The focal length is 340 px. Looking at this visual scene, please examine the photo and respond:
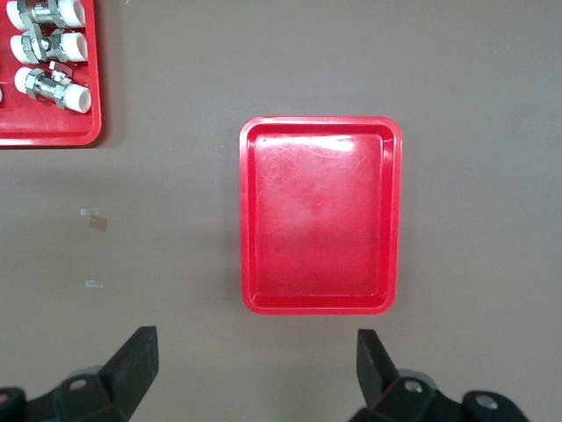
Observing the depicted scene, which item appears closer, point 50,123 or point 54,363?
point 50,123

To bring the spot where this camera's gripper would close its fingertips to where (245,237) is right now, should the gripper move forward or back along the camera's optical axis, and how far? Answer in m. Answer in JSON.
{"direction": "forward", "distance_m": 0.403}

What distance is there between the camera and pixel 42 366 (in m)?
0.62

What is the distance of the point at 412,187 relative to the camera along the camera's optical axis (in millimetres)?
584

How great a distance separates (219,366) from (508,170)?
61.9 centimetres

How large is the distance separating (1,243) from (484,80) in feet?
2.90

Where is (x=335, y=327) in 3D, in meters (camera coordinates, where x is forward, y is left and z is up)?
(0.614, -0.095, -0.208)

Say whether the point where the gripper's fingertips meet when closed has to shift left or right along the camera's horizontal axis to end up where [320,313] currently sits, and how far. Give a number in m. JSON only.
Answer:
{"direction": "right", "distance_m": 0.075}

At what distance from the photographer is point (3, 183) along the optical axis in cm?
58.6

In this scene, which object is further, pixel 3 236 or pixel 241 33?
pixel 3 236

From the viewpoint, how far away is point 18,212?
0.59 metres

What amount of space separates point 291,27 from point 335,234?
352 millimetres

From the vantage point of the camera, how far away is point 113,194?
58.8cm

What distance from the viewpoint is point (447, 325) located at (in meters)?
0.61

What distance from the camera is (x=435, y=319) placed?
0.61 metres

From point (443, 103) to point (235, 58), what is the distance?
0.35m

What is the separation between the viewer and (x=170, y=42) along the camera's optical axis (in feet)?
1.83

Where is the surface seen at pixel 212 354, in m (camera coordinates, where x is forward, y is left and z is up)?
(0.621, 0.131, -0.261)

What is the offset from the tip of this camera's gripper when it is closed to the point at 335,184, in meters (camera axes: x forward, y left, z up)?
(0.420, -0.099, 0.108)

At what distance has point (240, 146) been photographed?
54.7cm

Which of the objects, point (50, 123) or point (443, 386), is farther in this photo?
point (443, 386)

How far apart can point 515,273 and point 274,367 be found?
0.47 metres

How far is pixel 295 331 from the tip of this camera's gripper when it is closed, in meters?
0.48

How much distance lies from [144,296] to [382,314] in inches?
16.91

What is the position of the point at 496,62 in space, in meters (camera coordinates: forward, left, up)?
(0.560, -0.355, 0.249)
